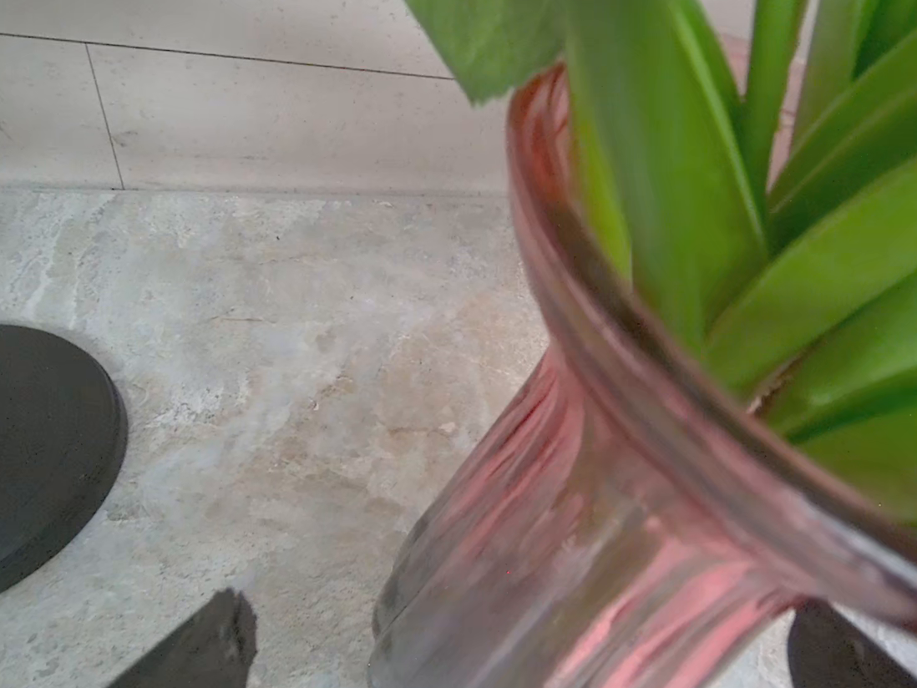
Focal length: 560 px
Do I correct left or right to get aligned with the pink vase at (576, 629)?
right

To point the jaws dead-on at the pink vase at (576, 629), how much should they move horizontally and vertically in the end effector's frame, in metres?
right by 0.011 metres, then down by 0.022 metres

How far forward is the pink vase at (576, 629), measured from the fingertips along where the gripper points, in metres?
approx. 0.011 metres

